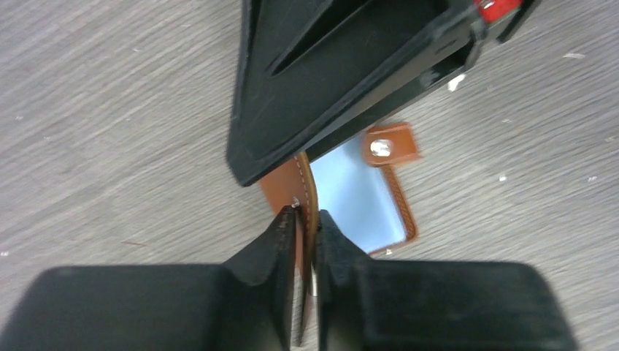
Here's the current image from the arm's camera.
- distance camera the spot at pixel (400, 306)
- Around 3.1 cm.
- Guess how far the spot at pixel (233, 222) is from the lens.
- That's 20.0 cm.
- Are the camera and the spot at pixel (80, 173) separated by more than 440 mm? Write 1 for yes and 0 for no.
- 0
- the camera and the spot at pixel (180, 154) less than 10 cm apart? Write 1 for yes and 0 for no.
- 0
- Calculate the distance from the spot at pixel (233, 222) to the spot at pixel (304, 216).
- They're about 8.6 cm apart.
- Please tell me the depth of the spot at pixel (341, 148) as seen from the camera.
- It's 18.9 cm away.
